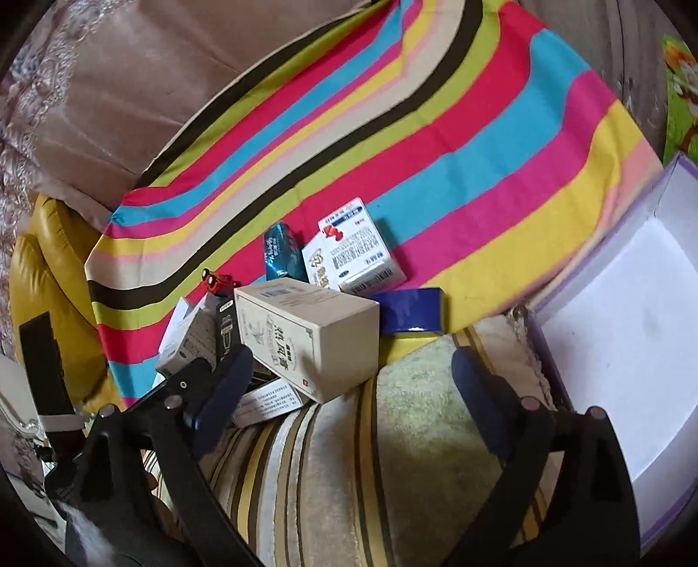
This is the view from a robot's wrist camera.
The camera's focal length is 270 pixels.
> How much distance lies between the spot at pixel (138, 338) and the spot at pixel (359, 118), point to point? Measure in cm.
53.3 cm
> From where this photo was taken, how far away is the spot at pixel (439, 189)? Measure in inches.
8.9 in
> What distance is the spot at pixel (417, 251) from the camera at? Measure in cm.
20.9 cm
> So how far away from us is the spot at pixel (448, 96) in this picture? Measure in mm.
268 mm
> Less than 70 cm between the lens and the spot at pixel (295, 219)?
Yes
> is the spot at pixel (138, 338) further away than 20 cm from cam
Yes
